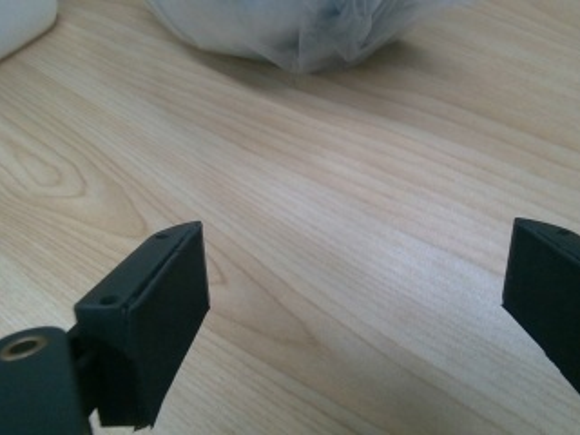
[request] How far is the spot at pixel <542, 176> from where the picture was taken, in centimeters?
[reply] 15.9 centimeters or so.
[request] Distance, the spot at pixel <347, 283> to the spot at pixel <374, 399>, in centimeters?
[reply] The distance is about 4.0 centimeters.
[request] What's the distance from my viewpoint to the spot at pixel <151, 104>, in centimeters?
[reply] 20.1 centimeters.
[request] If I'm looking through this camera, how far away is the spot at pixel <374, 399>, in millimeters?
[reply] 122 millimeters, roughly.
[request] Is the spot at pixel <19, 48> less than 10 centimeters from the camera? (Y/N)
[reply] N
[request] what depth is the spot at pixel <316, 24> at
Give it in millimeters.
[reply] 174 millimeters or so.
